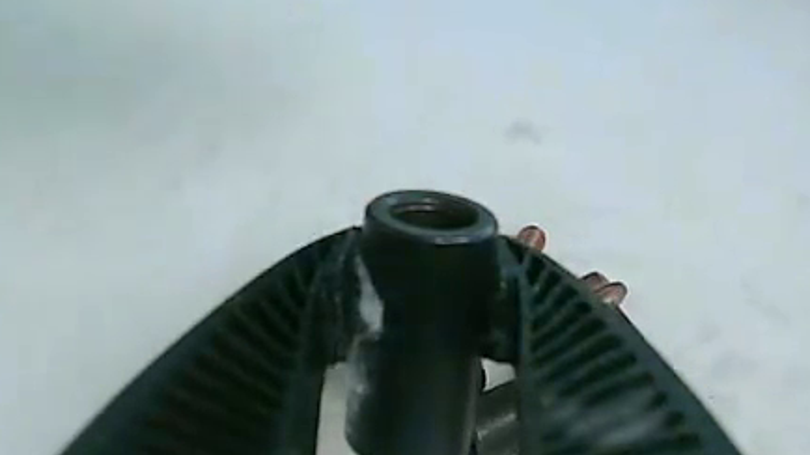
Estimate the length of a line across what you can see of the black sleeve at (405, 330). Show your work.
Real size ≈ 2.0 cm
Edge pixels: (356, 322), (485, 343)
Size in pixels = √((485 − 356)² + (343 − 322)²) = 131 px
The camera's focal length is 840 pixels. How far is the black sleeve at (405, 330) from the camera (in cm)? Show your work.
Depth = focal length × real size ÷ size in pixels = 840 × 2.0 ÷ 131 = 12.8 cm
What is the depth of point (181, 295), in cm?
25.2
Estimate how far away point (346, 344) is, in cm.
12.7
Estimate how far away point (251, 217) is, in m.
0.28
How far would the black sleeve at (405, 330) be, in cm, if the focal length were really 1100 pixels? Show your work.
Depth = focal length × real size ÷ size in pixels = 1100 × 2.0 ÷ 131 = 16.8 cm
